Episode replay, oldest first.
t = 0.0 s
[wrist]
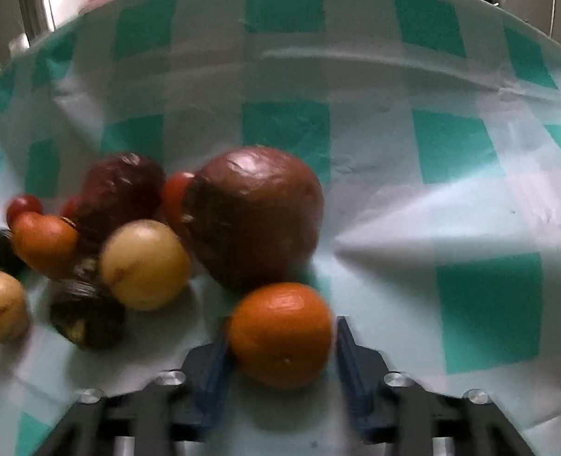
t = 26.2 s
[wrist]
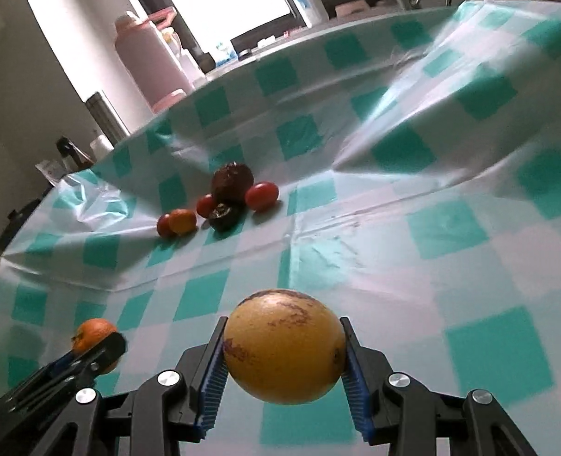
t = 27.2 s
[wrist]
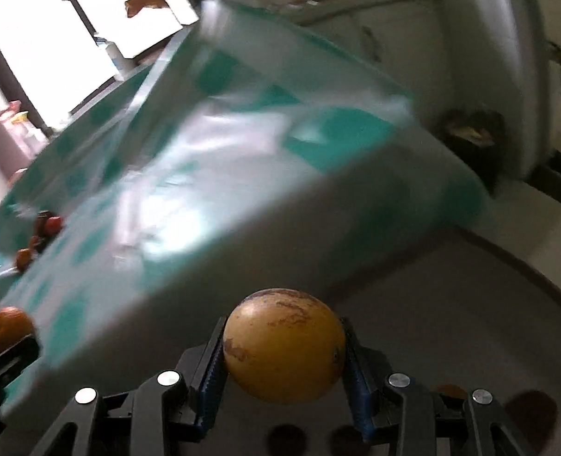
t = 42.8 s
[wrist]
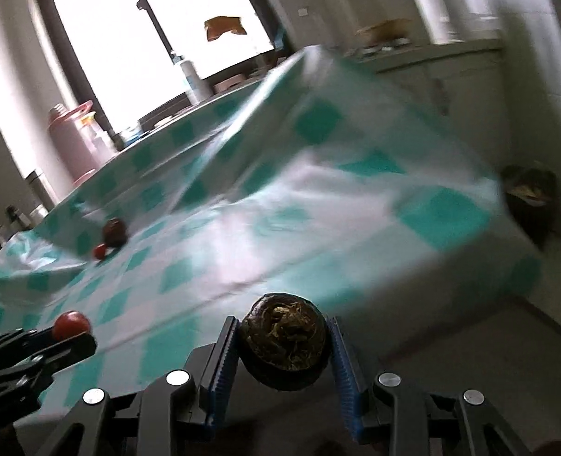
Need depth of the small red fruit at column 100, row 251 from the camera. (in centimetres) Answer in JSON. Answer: {"estimate_cm": 51.1}
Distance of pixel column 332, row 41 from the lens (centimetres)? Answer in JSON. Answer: {"estimate_cm": 102.4}
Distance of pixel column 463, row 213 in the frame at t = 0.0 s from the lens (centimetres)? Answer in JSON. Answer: {"estimate_cm": 13.0}
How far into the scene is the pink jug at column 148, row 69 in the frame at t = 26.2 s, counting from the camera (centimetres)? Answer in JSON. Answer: {"estimate_cm": 58.7}
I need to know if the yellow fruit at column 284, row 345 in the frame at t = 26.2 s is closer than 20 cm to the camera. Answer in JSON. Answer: {"estimate": true}
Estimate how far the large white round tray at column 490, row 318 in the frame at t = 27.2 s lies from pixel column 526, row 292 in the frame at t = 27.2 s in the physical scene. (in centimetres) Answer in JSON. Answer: {"estimate_cm": 5.1}
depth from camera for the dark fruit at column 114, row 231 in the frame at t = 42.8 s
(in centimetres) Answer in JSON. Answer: {"estimate_cm": 51.1}
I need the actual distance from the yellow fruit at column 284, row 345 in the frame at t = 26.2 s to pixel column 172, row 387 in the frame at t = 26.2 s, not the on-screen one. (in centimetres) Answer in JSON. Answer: {"estimate_cm": 3.7}
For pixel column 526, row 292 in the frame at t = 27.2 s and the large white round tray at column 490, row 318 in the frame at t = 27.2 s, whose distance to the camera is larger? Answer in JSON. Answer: {"estimate": "large white round tray at column 490, row 318 in the frame at t = 27.2 s"}
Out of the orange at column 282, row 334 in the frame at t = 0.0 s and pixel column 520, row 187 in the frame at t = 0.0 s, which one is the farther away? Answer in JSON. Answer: {"estimate": "pixel column 520, row 187 in the frame at t = 0.0 s"}
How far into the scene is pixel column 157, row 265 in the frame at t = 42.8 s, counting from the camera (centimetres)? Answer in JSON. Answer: {"estimate_cm": 33.2}
